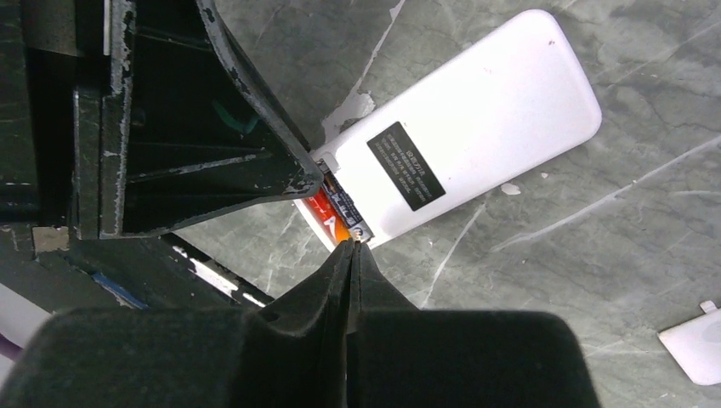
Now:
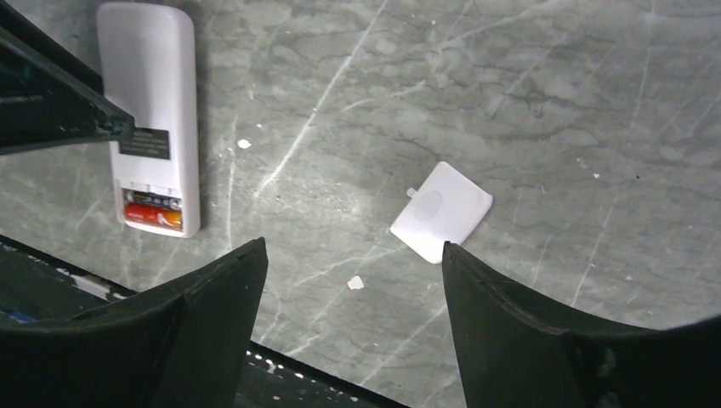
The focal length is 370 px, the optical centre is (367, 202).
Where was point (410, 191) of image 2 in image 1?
[706, 304]
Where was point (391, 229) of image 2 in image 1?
[659, 334]
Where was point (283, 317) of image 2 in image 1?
hidden
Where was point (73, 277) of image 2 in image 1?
[193, 262]
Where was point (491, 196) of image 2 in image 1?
out of view
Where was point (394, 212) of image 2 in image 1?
[670, 317]
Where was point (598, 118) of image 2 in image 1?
out of view
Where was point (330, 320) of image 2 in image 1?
hidden
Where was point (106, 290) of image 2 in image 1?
[234, 286]
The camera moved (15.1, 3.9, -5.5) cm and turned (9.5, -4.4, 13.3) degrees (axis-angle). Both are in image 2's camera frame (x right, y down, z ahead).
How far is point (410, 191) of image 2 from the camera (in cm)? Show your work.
Same point in image 1: (706, 304)
Lens distortion: small
Without the rotation = (706, 304) rotated by (-9.5, 4.4, -13.3) degrees = (804, 287)
Shift in x = 804 - 410 = 394 px
Pixels from centre = 804 - 367 = 437 px
Depth = (focal length * move right - pixels from centre * move ahead) / shift = (370 * 15.1 - 437 * (-5.5)) / 394 = (5587 - (-2403.5)) / 394 = 7990.5 / 394 = 20.3 cm
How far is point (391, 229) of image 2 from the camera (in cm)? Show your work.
Same point in image 1: (659, 334)
Lens distortion: small
Without the rotation = (659, 334) rotated by (-9.5, 4.4, -13.3) degrees = (763, 333)
Shift in x = 763 - 391 = 372 px
Pixels from centre = 763 - 367 = 396 px
Depth = (focal length * move right - pixels from centre * move ahead) / shift = (370 * 15.1 - 396 * (-5.5)) / 372 = (5587 - (-2178)) / 372 = 7765 / 372 = 20.9 cm
